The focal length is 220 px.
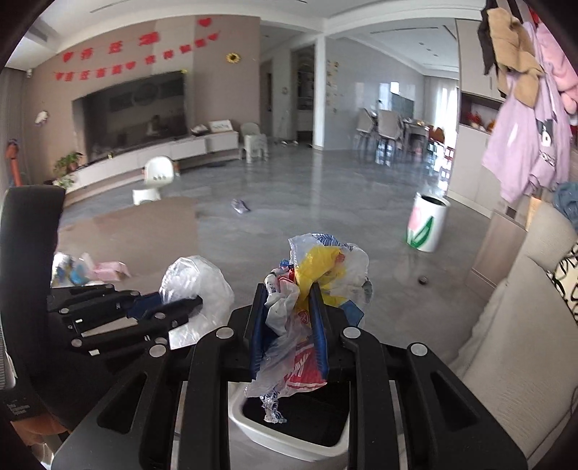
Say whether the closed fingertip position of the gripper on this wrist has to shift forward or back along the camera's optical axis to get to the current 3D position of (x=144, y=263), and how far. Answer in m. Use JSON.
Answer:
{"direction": "forward", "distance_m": 0.245}

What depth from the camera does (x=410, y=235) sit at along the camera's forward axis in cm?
114.4

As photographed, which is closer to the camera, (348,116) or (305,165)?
(305,165)

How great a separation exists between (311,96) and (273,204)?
376.0 centimetres

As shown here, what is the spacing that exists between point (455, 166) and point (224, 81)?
3.00 m

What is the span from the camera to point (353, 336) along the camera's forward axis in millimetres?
73

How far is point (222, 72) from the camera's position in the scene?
2258 millimetres

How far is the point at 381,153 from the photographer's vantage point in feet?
11.13

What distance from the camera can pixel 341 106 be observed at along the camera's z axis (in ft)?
10.94

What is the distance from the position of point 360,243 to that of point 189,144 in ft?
7.57

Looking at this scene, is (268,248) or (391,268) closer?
(391,268)

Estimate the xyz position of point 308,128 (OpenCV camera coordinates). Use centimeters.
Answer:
(43.0, -233.8, 432.2)

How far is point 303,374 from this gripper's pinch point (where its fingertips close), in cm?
4.6

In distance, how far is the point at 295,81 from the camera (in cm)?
372.7

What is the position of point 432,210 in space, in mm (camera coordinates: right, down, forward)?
(764, -146, 992)

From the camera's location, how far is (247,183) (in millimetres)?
2076

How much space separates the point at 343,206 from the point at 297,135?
3332 mm

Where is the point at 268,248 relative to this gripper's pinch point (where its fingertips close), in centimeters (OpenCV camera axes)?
(-10.7, 1.4, 102.5)

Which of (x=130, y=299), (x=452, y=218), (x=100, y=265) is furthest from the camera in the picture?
(x=452, y=218)

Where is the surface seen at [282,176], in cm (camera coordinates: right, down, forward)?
(-6.1, -64.2, 225.9)

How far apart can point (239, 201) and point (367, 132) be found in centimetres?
293.0

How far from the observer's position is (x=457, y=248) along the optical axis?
112.1 centimetres

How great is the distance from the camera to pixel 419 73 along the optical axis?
3.58 m

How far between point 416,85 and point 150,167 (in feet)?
18.63

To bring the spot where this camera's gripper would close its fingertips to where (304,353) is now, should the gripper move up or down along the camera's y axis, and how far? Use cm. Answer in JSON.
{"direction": "down", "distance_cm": 2.2}

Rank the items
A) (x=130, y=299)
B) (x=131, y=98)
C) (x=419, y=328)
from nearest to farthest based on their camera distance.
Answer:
1. (x=130, y=299)
2. (x=419, y=328)
3. (x=131, y=98)

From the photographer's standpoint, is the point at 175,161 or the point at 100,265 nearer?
the point at 100,265
